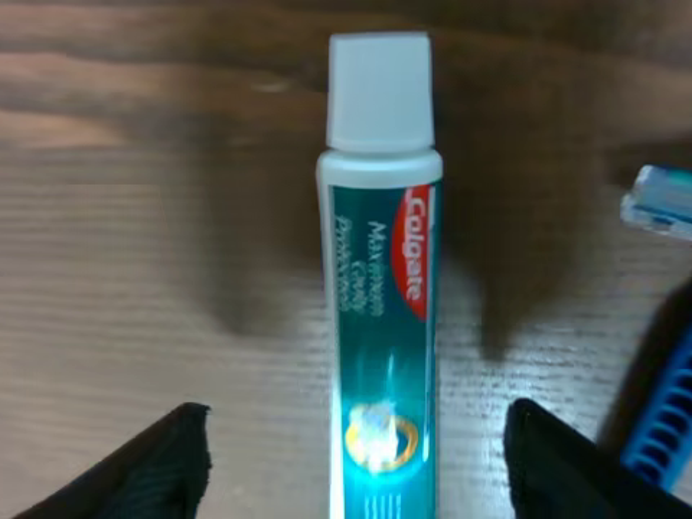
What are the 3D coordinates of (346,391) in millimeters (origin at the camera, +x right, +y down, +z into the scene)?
(0, 26, 92)

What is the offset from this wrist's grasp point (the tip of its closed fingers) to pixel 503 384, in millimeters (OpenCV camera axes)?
(37, -5, 13)

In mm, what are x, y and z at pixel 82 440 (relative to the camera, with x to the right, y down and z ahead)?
(-78, 54, 138)

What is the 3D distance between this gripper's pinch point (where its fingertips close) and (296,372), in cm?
2.5

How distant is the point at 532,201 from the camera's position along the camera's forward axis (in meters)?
0.093

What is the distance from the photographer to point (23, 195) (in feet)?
0.371

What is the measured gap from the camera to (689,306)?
95mm

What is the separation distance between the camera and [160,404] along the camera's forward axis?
128mm

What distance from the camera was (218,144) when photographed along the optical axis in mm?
100

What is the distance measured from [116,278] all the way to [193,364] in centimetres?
2.9

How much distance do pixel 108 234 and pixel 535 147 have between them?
98 mm

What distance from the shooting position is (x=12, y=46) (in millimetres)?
101

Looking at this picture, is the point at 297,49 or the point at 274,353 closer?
the point at 297,49

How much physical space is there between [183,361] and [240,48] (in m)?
0.077

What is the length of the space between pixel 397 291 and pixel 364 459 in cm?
4.1

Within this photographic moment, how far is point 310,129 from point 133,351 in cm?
7.6

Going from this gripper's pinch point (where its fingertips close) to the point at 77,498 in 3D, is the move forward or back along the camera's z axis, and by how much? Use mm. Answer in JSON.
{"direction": "back", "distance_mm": 33}

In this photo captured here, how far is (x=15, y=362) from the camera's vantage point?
132 mm

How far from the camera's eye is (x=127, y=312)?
0.391 feet

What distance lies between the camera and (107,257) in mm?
115

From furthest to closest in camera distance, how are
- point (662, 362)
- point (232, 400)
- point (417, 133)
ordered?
point (232, 400) > point (662, 362) > point (417, 133)

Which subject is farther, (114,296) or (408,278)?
(114,296)

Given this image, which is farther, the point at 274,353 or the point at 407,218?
the point at 274,353

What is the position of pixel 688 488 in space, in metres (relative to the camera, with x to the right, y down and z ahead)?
(0.080, 0.054, 0.109)

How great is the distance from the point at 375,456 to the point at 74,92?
0.335ft

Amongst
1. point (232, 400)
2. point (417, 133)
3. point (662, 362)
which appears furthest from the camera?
point (232, 400)

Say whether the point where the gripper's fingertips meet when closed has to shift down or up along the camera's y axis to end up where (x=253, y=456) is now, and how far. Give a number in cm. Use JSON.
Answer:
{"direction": "down", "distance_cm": 2.0}
